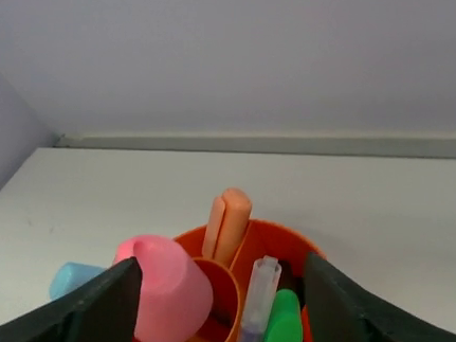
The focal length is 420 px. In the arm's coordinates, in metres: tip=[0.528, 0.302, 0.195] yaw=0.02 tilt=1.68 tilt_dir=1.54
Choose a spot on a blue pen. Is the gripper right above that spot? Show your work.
Blue pen: at (266, 273)
Where the gripper would land: (255, 316)
Offset right in the image ~ 0.009 m
Offset up in the image ~ 0.012 m
Image right, in the arm's axes = (cos(yaw), sin(yaw)) = (cos(0.02), sin(0.02)) = (1.000, 0.020)
Image up, in the arm's axes = (-sin(yaw), cos(yaw)) = (-0.020, 1.000)
Move = offset right * image right + offset up * image up = 0.009 * (1.000, 0.020) + 0.012 * (-0.020, 1.000) = (0.009, 0.012) m
Goal = tip + move = (0.528, 0.302) + (0.009, 0.012) = (0.537, 0.314) m
Length of the move = sqrt(0.009**2 + 0.012**2) = 0.015 m
Lined up (within 0.02 m)? 0.015 < 0.02, so yes
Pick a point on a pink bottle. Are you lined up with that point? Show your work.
Pink bottle: at (176, 291)
Where the gripper would land: (255, 316)
Offset right in the image ~ -0.029 m
Offset up in the image ~ 0.009 m
Image right, in the arm's axes = (cos(yaw), sin(yaw)) = (cos(0.02), sin(0.02)) = (1.000, 0.020)
Image up, in the arm's axes = (-sin(yaw), cos(yaw)) = (-0.020, 1.000)
Move = offset right * image right + offset up * image up = -0.029 * (1.000, 0.020) + 0.009 * (-0.020, 1.000) = (-0.029, 0.008) m
Goal = tip + move = (0.528, 0.302) + (-0.029, 0.008) = (0.499, 0.310) m
Length of the move = sqrt((-0.029)**2 + 0.008**2) = 0.030 m
Lined up (within 0.02 m)? 0.030 >= 0.02, so no
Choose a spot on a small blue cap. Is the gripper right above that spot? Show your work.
Small blue cap: at (72, 275)
Where the gripper would land: (255, 316)
Offset right in the image ~ -0.097 m
Offset up in the image ~ 0.043 m
Image right, in the arm's axes = (cos(yaw), sin(yaw)) = (cos(0.02), sin(0.02)) = (1.000, 0.020)
Image up, in the arm's axes = (-sin(yaw), cos(yaw)) = (-0.020, 1.000)
Move = offset right * image right + offset up * image up = -0.097 * (1.000, 0.020) + 0.043 * (-0.020, 1.000) = (-0.098, 0.041) m
Goal = tip + move = (0.528, 0.302) + (-0.098, 0.041) = (0.430, 0.343) m
Length of the move = sqrt((-0.098)**2 + 0.041**2) = 0.106 m
Lined up (within 0.02 m)? 0.106 >= 0.02, so no
